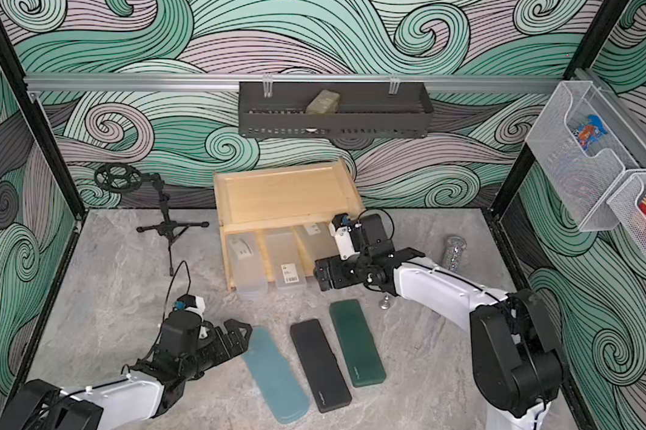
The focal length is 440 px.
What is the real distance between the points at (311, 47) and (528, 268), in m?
0.784
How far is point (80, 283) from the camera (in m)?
1.075
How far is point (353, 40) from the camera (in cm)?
92.0
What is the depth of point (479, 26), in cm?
89.8
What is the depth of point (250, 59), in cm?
96.6
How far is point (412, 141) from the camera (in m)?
1.118
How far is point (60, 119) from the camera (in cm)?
106.2
